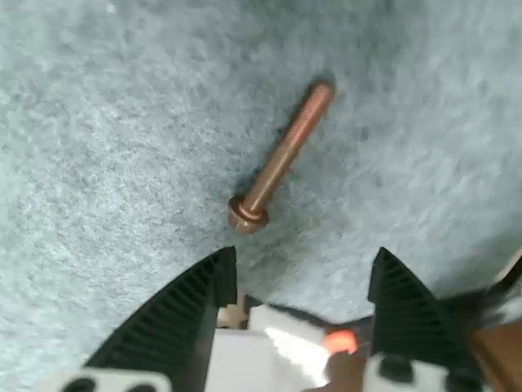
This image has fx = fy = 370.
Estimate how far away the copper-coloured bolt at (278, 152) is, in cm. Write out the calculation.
Actual size ≈ 7.3 cm
Edge pixels: (238, 231), (314, 85)
Size in pixels = √((314 - 238)² + (231 - 85)²) = 165 px
Distance from the camera = focal length · actual size / size in pixels = 370 · 7.3 / 165 = 16.4 cm
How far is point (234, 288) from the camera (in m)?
0.12
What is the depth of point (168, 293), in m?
0.10
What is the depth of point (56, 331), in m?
0.25
